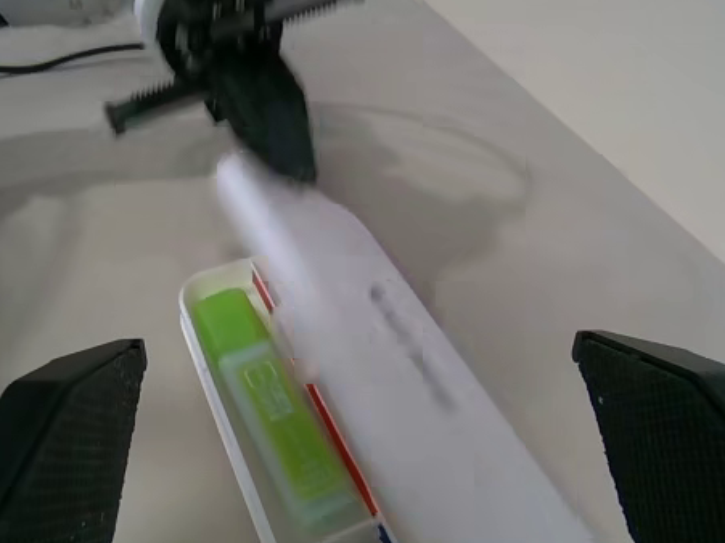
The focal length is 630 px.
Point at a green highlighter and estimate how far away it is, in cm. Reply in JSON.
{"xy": [307, 471], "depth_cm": 24.3}
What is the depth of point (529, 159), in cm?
37.4
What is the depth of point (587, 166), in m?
0.369
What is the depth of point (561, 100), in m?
0.419
